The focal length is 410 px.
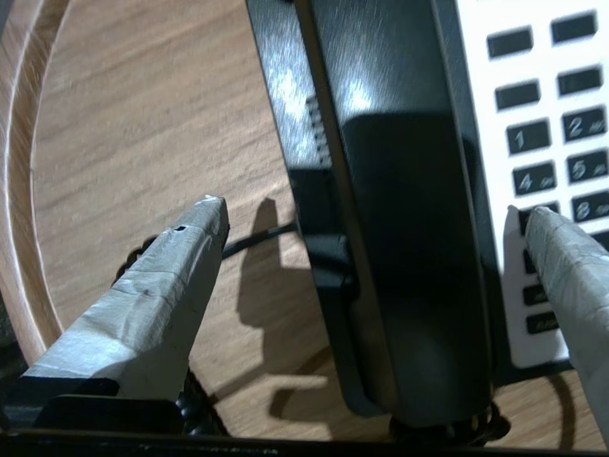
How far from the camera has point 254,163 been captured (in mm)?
198

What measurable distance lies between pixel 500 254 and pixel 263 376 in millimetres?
129

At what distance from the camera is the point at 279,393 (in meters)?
0.207

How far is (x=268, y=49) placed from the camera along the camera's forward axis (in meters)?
0.138

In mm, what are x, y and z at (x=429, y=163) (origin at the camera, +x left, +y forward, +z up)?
(-33, 107, 17)

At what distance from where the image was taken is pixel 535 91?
0.127 meters

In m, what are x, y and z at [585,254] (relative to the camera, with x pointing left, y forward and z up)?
(-0.074, 0.101, -0.007)

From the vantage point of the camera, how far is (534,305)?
146mm

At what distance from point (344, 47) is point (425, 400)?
0.348 ft

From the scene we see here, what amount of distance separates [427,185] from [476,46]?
54 millimetres

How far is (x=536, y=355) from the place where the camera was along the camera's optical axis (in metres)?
0.153

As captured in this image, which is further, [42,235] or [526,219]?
[42,235]

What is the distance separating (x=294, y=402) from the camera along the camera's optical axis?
0.207m

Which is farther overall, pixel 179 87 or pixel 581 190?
pixel 179 87

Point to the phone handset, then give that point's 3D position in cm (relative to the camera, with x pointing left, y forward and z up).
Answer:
(401,223), at (-2.7, 11.1, 0.2)

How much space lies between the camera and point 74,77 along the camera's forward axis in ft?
0.656

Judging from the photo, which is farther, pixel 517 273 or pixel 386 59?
pixel 517 273

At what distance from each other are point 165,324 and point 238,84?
0.134 meters
